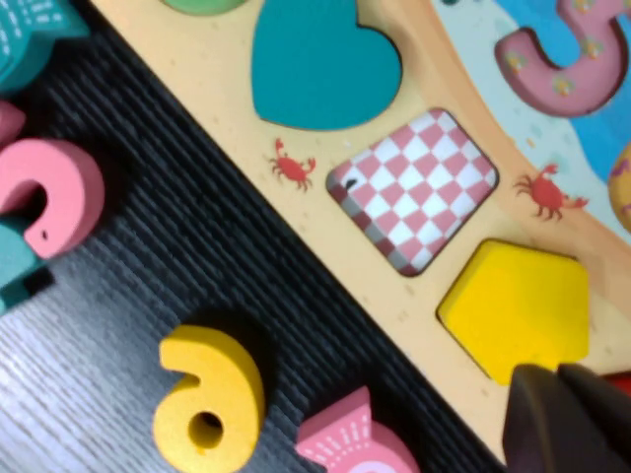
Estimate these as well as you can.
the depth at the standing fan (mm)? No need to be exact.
Not in this picture.
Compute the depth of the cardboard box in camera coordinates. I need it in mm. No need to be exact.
No cardboard box visible.
Where in the image can you see the yellow pentagon?
(518, 305)
Depth to the point at (68, 175), please. I need it in mm. No need to be exact.
145 millimetres.
At which pixel can you see a teal heart, and how far away, in mm?
(320, 65), 136 millimetres
